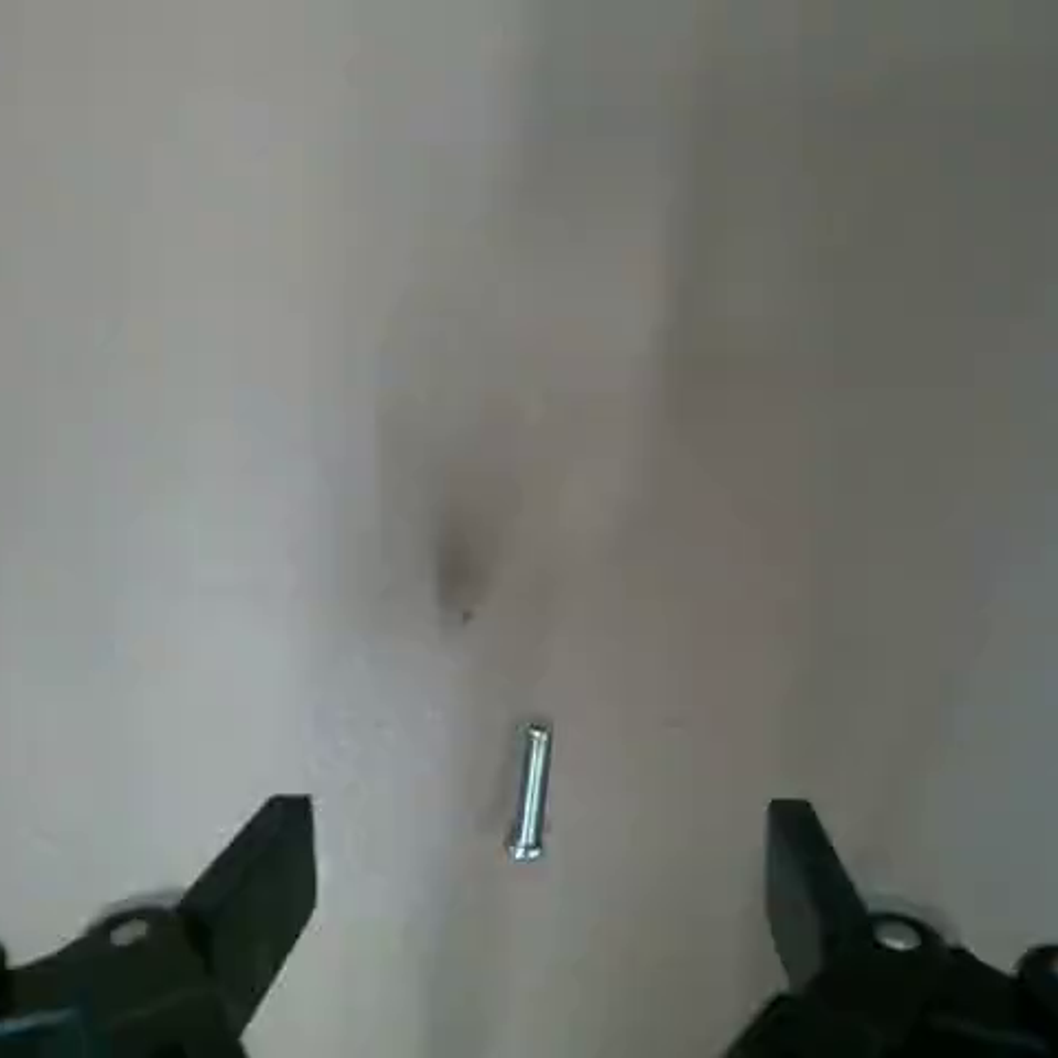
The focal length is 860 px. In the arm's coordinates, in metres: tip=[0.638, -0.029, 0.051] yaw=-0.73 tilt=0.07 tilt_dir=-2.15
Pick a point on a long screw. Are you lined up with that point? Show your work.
Long screw: pixel (525, 790)
Going straight down, the gripper lands at: (557, 705)
Gap right in the picture ~ -0.008 m
Gap up in the picture ~ -0.022 m
Picture right, in the arm's axes = (cos(yaw), sin(yaw)) = (cos(-0.73), sin(-0.73)) = (0.745, -0.667)
Picture up, in the arm's axes = (-sin(yaw), cos(yaw)) = (0.667, 0.745)
Move = gap right * picture right + gap up * picture up = -0.008 * (0.745, -0.667) + (-0.022) * (0.667, 0.745) = (-0.021, -0.011) m
New position = tip + move = (0.638, -0.029) + (-0.021, -0.011) = (0.617, -0.040) m
Length of the move = sqrt((-0.021)**2 + (-0.011)**2) = 0.024 m
Lined up (within 0.02 m)? 0.024 >= 0.02, so no
